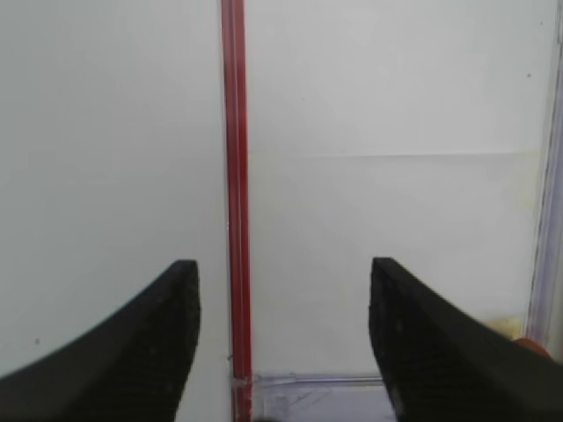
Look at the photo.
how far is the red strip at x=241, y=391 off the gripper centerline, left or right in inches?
0.9 to the left
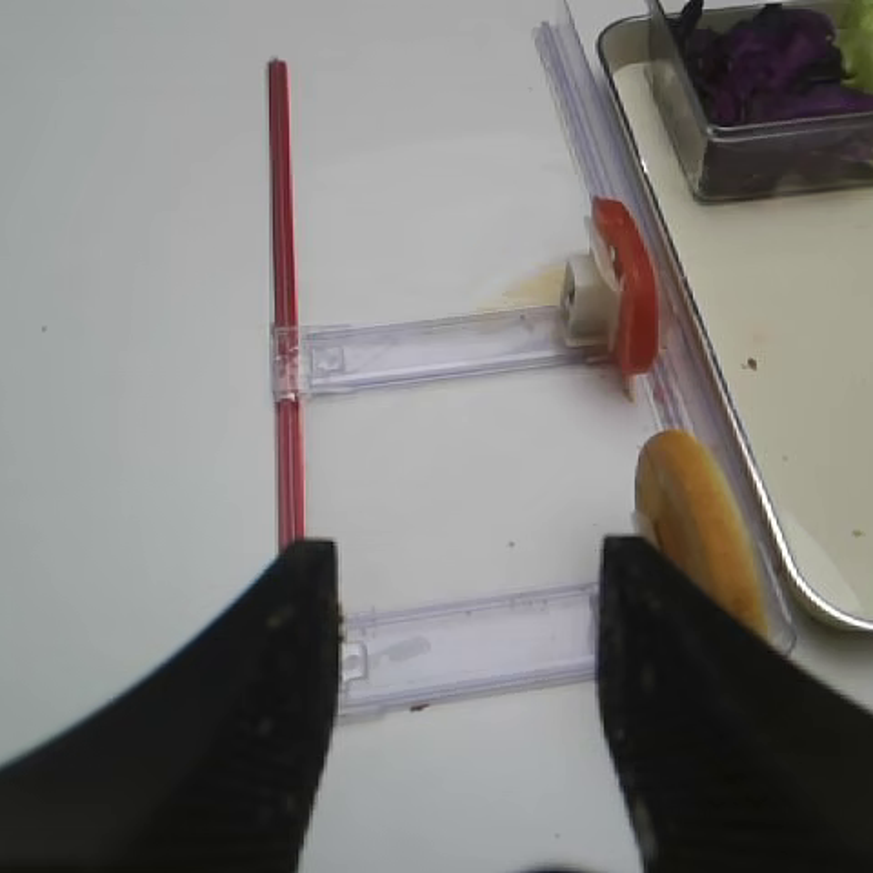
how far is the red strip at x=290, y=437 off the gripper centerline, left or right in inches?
2.9 to the left
